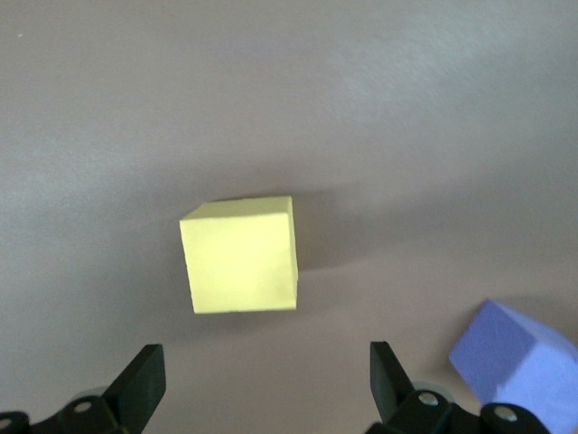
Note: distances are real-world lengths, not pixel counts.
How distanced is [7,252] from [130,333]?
11.4 centimetres

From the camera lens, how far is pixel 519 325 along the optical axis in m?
0.236

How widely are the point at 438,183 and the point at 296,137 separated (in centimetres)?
10.8

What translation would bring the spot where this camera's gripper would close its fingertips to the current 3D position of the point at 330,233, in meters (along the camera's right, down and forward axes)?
(0.040, -0.048, 0.099)

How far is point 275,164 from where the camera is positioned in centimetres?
25.3

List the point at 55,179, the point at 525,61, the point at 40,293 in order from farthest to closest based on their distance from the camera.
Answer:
1. the point at 40,293
2. the point at 55,179
3. the point at 525,61

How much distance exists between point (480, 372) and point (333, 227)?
0.147 m

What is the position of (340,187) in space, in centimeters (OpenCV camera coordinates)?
(3.6, -2.2, 25.5)

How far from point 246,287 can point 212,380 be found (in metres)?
0.131

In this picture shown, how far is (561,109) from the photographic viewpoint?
24.0 cm

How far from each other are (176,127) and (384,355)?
0.202m

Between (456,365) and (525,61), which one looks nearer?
(525,61)

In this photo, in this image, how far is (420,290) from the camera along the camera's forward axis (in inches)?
10.72

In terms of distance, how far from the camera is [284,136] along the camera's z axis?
0.814 feet

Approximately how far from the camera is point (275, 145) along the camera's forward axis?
25.0 cm

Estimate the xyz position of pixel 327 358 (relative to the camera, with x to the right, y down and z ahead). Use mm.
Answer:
(30, 115, 287)

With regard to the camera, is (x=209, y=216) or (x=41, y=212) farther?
(x=41, y=212)

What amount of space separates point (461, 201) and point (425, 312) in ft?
0.300

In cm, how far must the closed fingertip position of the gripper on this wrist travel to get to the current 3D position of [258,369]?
14.4

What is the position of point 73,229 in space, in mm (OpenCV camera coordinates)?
(-167, 8, 267)

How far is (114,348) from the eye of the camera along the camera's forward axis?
0.947ft

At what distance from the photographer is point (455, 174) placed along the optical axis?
0.824 feet

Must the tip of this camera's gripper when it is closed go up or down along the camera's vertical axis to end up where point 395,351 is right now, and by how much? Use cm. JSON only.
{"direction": "down", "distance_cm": 4.9}

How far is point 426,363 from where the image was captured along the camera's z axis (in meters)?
0.287

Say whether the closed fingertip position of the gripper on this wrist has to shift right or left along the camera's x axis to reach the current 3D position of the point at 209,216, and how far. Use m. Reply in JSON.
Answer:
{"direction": "left", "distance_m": 0.038}

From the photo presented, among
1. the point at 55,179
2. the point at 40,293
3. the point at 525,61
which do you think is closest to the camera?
the point at 525,61

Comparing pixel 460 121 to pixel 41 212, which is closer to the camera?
pixel 460 121
